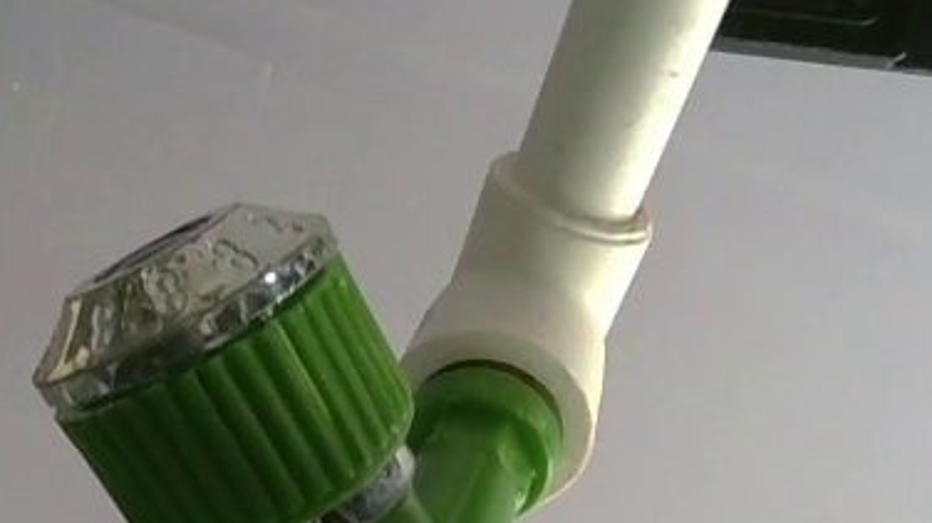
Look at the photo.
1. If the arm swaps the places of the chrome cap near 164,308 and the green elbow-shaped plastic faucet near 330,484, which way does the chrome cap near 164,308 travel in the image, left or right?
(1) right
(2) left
(1) right
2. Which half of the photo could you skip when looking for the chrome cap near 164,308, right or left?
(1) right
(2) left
(1) right
